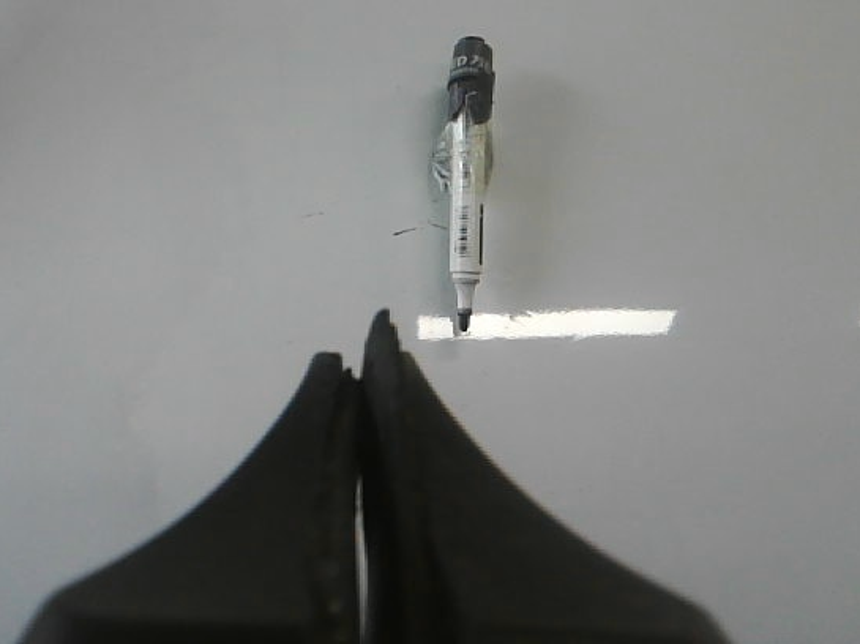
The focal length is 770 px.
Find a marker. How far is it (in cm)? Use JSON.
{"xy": [467, 179], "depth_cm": 35.3}
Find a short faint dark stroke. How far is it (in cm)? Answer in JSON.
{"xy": [406, 231], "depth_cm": 37.4}
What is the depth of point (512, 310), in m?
0.366
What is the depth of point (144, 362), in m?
0.363
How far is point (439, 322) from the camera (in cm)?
36.5
